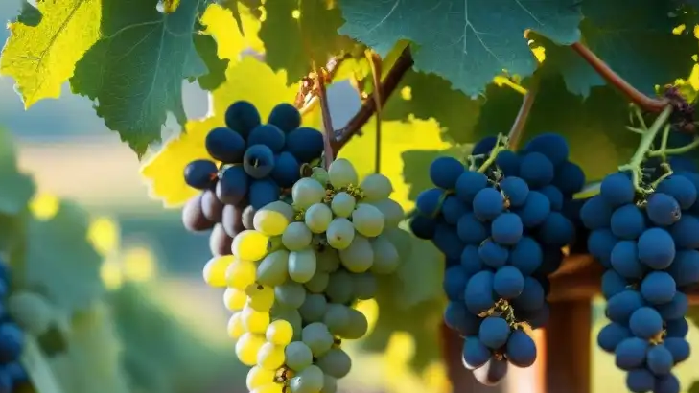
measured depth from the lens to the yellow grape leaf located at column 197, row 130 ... 41.2 in
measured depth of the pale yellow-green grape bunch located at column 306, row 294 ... 36.3 in
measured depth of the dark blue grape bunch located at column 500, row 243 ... 36.5 in
